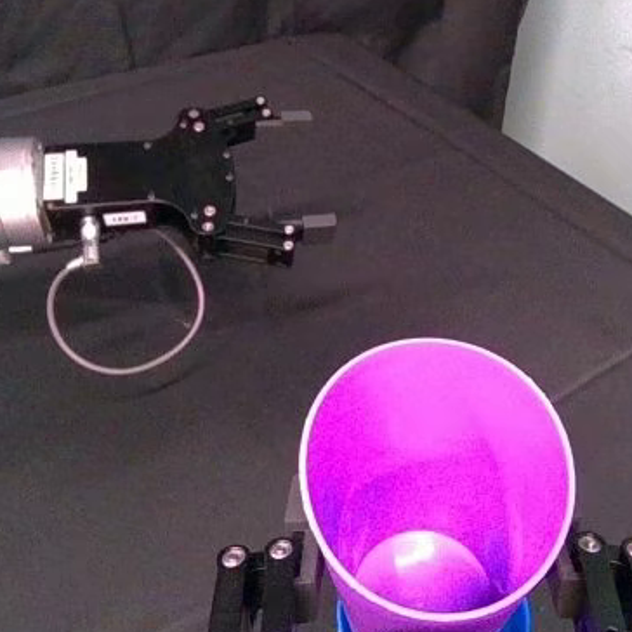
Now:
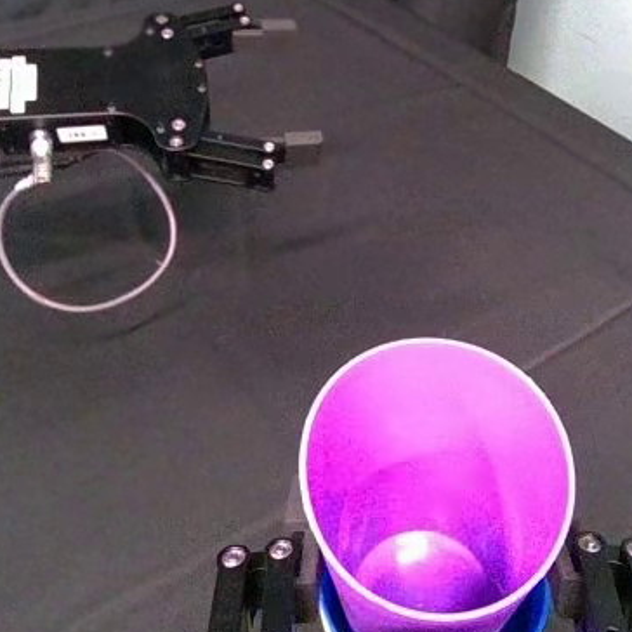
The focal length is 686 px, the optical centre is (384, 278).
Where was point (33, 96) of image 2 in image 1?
[84, 187]
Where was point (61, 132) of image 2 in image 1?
[107, 217]
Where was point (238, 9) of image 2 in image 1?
[260, 102]
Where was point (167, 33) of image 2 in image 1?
[198, 127]
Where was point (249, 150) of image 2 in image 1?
[271, 232]
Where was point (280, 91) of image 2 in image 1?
[292, 157]
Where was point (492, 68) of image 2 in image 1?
[488, 133]
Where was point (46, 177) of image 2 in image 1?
[94, 259]
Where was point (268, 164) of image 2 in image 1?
[288, 245]
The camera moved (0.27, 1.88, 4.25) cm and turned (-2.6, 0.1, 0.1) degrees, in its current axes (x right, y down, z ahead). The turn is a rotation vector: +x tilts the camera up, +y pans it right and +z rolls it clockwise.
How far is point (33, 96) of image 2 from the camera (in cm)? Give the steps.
Same point in image 1: (84, 187)
Lens distortion: small
With the camera's turn undone = (84, 187) rotated by (2.6, -0.1, -0.1) degrees = (80, 156)
Shift in y = 156 - 96 = 60 px
Pixels from centre = 156 - 278 = -122 px
Depth = (focal length * move down - pixels from centre * move ahead) / shift = (686 * 1.88 - (-122) * 4.25) / 60 = (1289.68 - (-518.5)) / 60 = 1808.18 / 60 = 30.1 cm
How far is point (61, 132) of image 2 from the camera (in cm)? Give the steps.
Same point in image 1: (107, 217)
Lens distortion: small
With the camera's turn undone = (107, 217) rotated by (2.6, -0.1, -0.1) degrees = (104, 186)
Shift in y = 186 - 132 = 54 px
Pixels from centre = 186 - 278 = -92 px
Depth = (focal length * move down - pixels from centre * move ahead) / shift = (686 * 1.88 - (-92) * 4.25) / 54 = (1289.68 - (-391)) / 54 = 1680.68 / 54 = 31.1 cm
